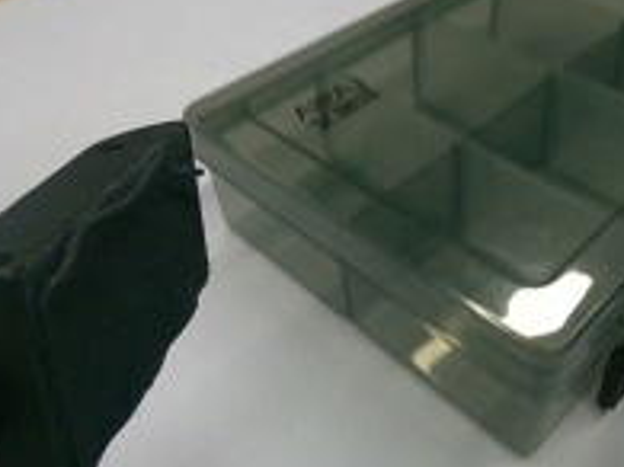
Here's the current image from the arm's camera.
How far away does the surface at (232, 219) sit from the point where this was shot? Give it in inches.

It's 9.2 in away.

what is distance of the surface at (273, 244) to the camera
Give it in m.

About 0.218 m from the camera.

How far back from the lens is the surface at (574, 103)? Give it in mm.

215 mm from the camera.

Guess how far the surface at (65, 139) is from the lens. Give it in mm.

289 mm.

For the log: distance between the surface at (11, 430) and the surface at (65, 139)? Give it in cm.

Just about 23.2 cm.

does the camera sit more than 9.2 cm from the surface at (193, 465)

Yes

